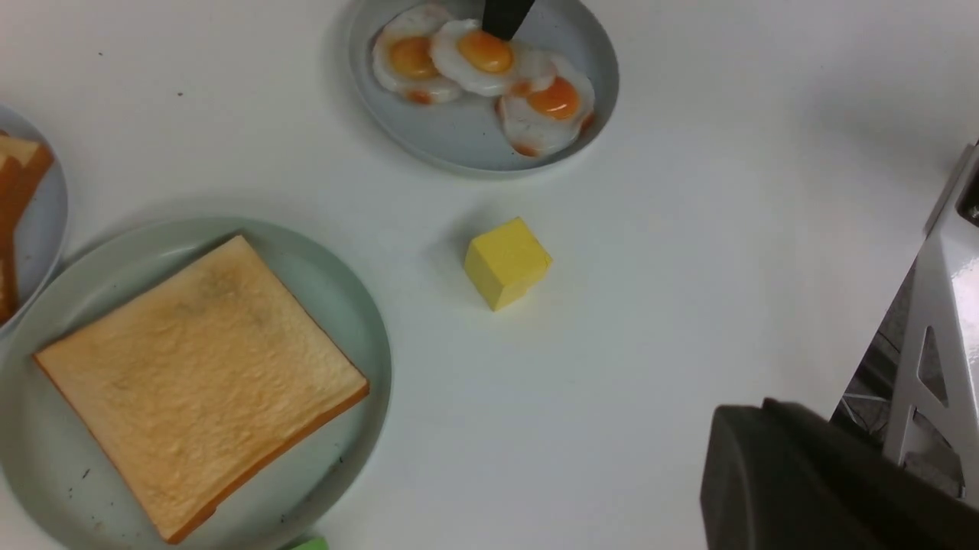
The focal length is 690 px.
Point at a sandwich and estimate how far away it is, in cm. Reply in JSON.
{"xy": [205, 375], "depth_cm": 34.3}
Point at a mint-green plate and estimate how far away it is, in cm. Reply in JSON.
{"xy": [73, 493], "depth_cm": 32.4}
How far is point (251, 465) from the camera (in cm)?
32.7
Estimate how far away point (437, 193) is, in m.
0.437
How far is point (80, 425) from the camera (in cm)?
33.7
